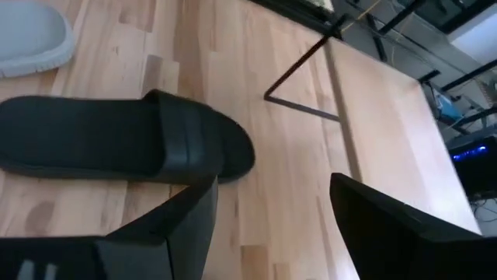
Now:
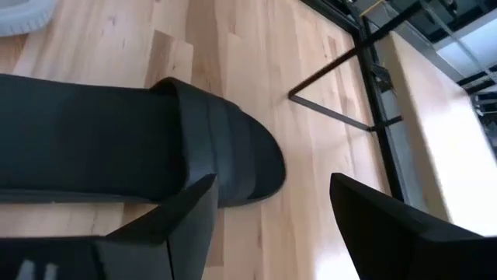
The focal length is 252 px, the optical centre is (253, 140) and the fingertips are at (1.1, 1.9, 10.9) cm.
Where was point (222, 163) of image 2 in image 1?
[194, 149]
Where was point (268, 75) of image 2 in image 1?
[245, 80]
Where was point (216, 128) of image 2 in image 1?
[188, 124]
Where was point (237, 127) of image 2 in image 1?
[207, 124]
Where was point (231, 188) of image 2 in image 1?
[200, 167]
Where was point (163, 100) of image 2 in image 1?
[149, 107]
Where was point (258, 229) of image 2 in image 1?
[235, 202]
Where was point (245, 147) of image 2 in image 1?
[213, 137]
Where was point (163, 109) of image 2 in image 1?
[149, 113]
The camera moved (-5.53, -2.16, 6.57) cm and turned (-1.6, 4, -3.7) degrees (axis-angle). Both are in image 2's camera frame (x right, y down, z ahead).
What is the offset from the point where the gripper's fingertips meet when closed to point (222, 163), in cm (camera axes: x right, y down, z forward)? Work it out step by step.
Match in image 1: (194, 149)
Lens distortion: small
With the camera's turn undone = (194, 149) rotated by (1.6, -4, 3.7) degrees = (175, 138)
Parallax in x = 175 − 222 = -47 px
Pixels from centre = 175 − 253 = -78 px
Depth = (focal length × move right − pixels from centre × move ahead) ÷ parallax = (252 × (-5.53) − (-78) × 6.57) ÷ (-47) = (-1393.56 − (-512.46)) ÷ (-47) = -881.1 ÷ (-47) = 18.7 cm
Right of the camera = (x − centre x) × depth ÷ focal length = (222 − 253) × 18.7 ÷ 252 = -2.3 cm
Down from the camera = (y − centre y) × depth ÷ focal length = (163 − 140) × 18.7 ÷ 252 = 1.7 cm
From the fingertips = (right, down, depth) − fingertips = (-2.3, 1.7, 18.7) − (1.1, 1.9, 10.9) = (-3.4, -0.2, 7.8) cm
If I closed now, would that point be between the fingertips? no
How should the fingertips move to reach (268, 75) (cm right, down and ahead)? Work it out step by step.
Match in image 1: (245, 80)
Lens distortion: small
With the camera's turn undone = (245, 80) rotated by (1.6, -4, 3.7) degrees = (231, 71)
Parallax in x = 231 − 268 = -37 px
Pixels from centre = 231 − 253 = -22 px
Depth = (focal length × move right − pixels from centre × move ahead) ÷ parallax = (252 × (-5.53) − (-22) × 6.57) ÷ (-37) = (-1393.56 − (-144.54)) ÷ (-37) = -1249.02 ÷ (-37) = 33.8 cm
Right of the camera = (x − centre x) × depth ÷ focal length = (268 − 253) × 33.8 ÷ 252 = 2.0 cm
Down from the camera = (y − centre y) × depth ÷ focal length = (75 − 140) × 33.8 ÷ 252 = -8.7 cm
From the fingertips = (right, down, depth) − fingertips = (2.0, -8.7, 33.8) − (1.1, 1.9, 10.9) = (0.9, -10.6, 22.9) cm
If I closed now, would that point be between the fingertips? no
